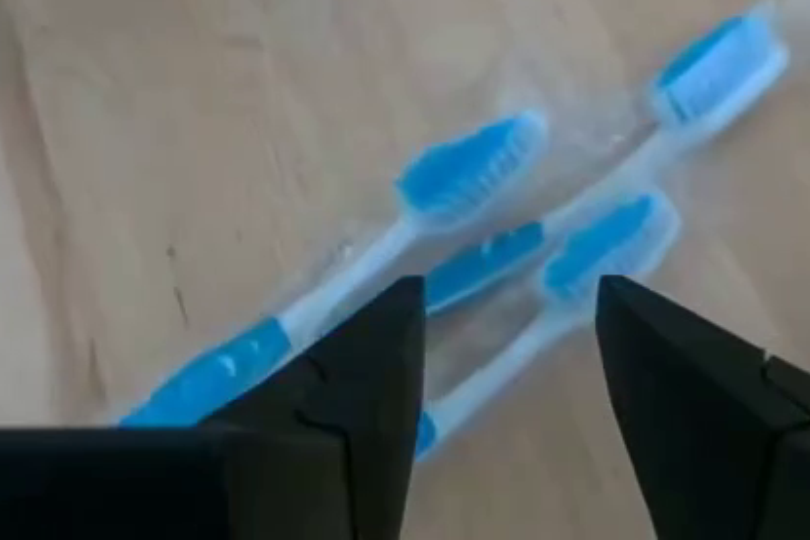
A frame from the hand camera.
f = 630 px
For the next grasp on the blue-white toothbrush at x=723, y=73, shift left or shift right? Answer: right
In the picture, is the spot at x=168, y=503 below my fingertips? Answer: yes
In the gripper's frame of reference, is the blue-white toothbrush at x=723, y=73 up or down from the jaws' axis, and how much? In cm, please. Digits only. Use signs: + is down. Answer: -3.2
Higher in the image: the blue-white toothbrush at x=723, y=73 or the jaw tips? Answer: the blue-white toothbrush at x=723, y=73
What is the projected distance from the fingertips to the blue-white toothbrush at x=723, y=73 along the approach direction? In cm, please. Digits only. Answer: 3.9
